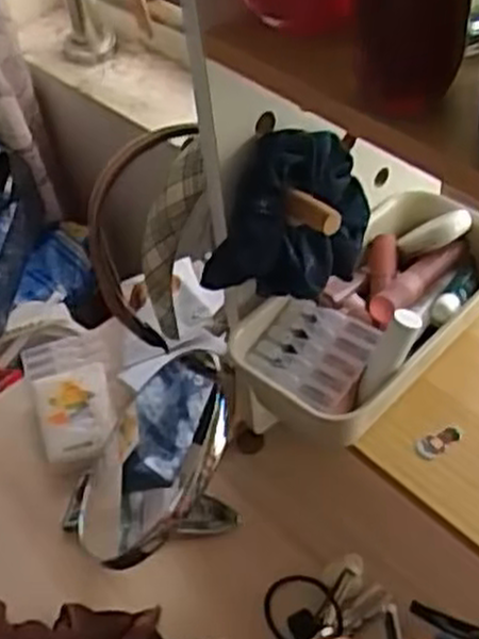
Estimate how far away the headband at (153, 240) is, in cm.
53.5
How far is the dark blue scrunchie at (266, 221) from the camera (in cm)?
47.2
